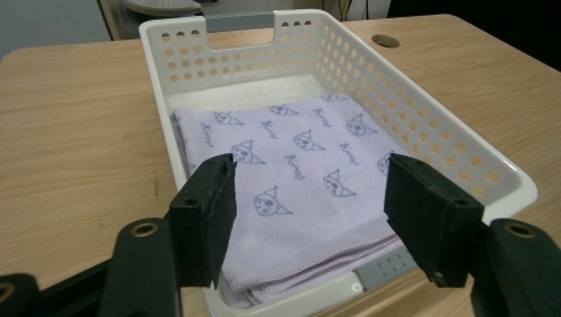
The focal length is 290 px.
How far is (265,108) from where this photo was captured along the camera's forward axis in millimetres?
290

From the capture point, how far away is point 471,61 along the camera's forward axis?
476 mm

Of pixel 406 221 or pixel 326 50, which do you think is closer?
pixel 406 221

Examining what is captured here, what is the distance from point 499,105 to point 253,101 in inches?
13.41

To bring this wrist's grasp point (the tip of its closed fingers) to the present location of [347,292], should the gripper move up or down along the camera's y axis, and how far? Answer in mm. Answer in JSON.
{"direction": "down", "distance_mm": 52}

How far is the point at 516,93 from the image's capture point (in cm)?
42.0

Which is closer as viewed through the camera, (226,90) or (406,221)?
(406,221)

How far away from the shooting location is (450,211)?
0.07 meters

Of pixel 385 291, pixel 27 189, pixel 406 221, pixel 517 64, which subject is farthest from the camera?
pixel 517 64

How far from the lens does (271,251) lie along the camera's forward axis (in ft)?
0.63

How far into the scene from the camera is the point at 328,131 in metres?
0.28

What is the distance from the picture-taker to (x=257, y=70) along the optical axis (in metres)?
0.36

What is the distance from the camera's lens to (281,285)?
181mm

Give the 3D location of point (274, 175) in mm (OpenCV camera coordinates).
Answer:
(-5, 13, 234)

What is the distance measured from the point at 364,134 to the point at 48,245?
0.907 feet

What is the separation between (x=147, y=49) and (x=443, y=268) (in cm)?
26.0

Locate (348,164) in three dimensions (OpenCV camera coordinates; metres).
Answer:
(0.060, 0.005, 0.254)

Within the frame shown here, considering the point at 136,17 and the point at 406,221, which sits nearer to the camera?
the point at 406,221

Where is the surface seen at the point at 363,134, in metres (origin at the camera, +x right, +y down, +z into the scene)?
(0.081, -0.024, 0.282)

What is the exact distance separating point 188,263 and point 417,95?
0.777 feet

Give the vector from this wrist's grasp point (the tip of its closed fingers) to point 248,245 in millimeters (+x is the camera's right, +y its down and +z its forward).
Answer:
(-31, 50, 78)

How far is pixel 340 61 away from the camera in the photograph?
330 mm

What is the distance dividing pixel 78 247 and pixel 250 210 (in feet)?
0.42

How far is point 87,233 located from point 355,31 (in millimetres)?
497

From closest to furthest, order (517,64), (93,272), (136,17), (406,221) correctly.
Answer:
(93,272) < (406,221) < (517,64) < (136,17)

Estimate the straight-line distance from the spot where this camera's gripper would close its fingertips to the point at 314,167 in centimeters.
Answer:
13.5

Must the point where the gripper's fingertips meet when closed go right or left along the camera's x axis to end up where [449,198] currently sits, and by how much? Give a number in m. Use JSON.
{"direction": "right", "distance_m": 0.033}
